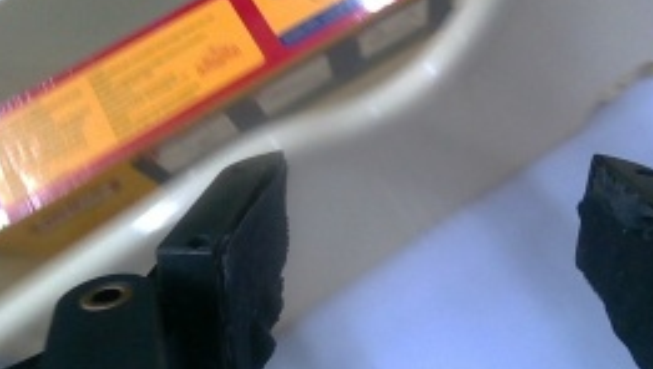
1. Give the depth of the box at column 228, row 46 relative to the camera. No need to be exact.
24 centimeters
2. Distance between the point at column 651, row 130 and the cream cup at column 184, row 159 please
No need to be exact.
I can't find the cream cup in this picture.
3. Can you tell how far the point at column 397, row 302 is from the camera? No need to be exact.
29 centimeters
